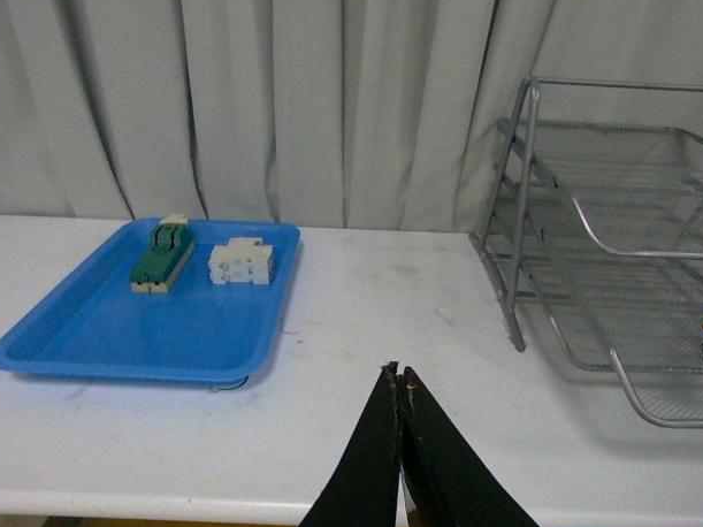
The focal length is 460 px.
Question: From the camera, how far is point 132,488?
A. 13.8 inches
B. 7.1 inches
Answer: A. 13.8 inches

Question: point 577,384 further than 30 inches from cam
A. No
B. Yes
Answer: A. No

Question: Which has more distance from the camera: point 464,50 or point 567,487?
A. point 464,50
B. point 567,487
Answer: A. point 464,50

